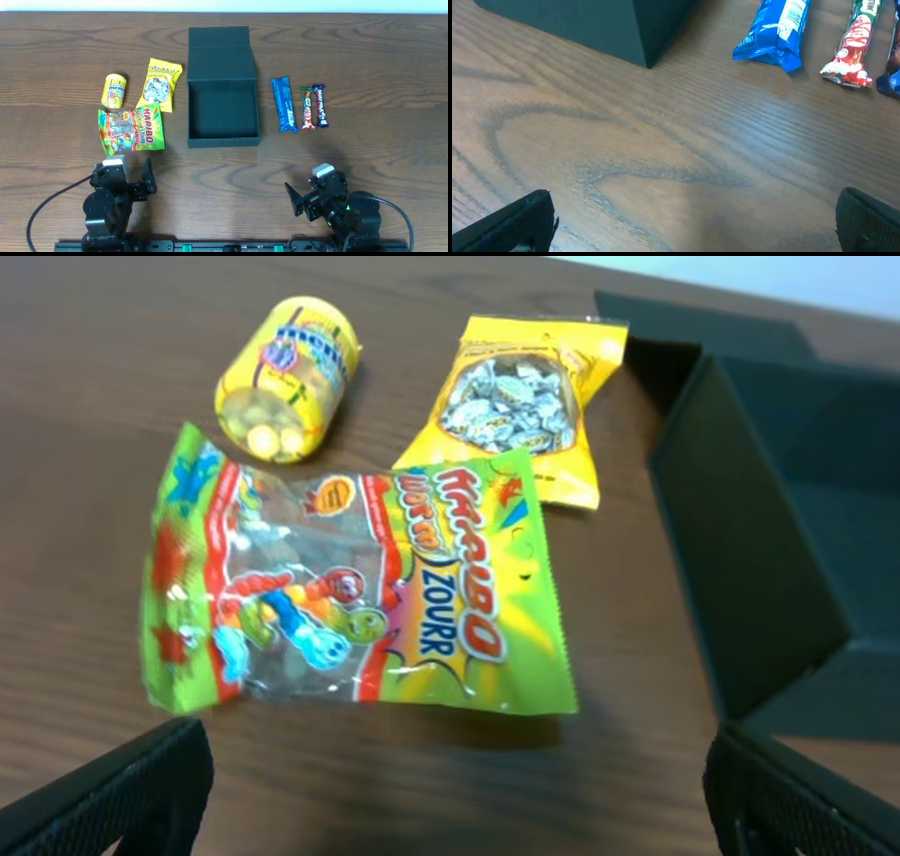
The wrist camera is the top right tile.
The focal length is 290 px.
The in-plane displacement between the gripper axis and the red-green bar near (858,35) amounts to 13 cm to the right and 3 cm up.
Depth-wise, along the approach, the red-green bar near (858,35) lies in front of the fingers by 16 cm.
